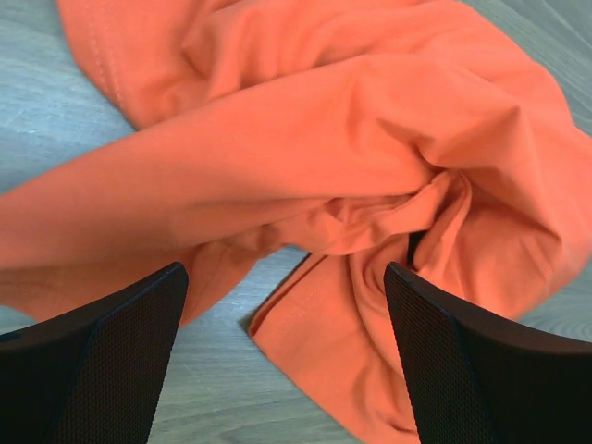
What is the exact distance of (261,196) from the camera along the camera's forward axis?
15.7 centimetres

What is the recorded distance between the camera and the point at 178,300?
14.0 centimetres

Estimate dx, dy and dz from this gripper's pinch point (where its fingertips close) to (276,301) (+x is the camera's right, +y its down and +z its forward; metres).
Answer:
(-0.007, 0.025, 0.064)

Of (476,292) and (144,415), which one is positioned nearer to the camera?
(144,415)

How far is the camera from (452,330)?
0.278 ft

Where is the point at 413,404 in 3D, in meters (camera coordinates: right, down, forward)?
(0.037, 0.057, 0.115)

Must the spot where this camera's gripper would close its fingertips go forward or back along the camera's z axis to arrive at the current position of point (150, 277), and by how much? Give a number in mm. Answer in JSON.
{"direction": "back", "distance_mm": 23}

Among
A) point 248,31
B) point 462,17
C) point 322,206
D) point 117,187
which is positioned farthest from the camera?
point 462,17

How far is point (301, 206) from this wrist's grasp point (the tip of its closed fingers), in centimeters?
3.7

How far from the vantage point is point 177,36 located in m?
0.17

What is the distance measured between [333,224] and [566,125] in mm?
187

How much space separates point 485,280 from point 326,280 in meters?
0.09

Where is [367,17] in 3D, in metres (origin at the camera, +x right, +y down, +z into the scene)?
(0.036, -0.108, 0.186)

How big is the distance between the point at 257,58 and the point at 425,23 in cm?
10.7

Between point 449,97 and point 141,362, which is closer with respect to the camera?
point 141,362

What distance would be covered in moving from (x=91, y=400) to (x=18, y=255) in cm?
7.5

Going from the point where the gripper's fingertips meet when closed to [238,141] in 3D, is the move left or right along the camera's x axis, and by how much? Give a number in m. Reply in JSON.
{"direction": "left", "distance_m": 0.018}

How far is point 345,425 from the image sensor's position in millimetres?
247

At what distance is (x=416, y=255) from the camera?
8.18 inches

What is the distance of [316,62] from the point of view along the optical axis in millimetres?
184

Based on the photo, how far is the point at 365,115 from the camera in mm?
188

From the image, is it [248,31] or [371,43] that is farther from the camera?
[371,43]

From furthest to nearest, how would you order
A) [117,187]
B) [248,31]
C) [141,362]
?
[248,31] > [117,187] > [141,362]

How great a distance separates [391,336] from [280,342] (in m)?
0.07

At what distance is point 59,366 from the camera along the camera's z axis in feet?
0.24

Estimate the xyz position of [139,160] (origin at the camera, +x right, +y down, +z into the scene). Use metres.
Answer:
(-0.059, -0.025, 0.134)

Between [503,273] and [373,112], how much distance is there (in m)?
0.12
